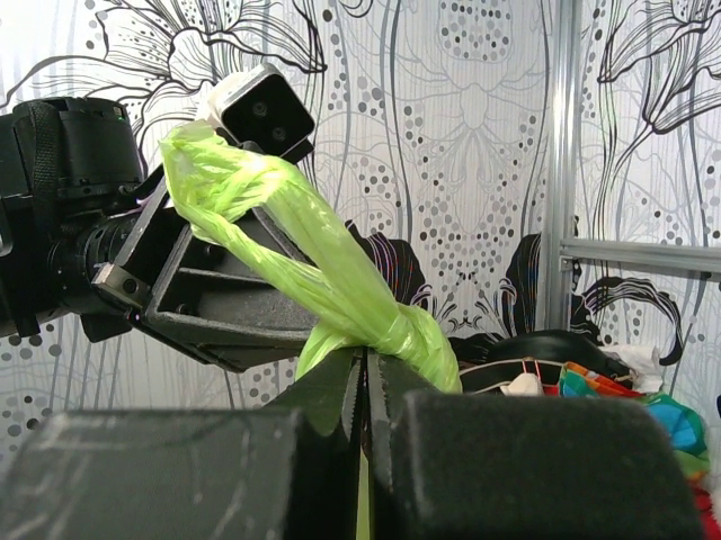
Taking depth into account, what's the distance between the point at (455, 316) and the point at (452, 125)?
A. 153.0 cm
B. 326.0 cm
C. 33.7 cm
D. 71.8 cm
C
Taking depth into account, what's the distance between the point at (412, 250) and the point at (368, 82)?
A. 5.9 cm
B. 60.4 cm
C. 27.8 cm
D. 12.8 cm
C
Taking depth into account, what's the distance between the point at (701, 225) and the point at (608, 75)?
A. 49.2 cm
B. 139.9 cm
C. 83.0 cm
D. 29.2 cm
D
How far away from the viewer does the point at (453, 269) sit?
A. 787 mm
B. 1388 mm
A
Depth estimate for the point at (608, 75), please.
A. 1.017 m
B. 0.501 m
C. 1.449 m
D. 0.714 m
D
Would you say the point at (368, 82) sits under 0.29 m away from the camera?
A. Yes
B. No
B
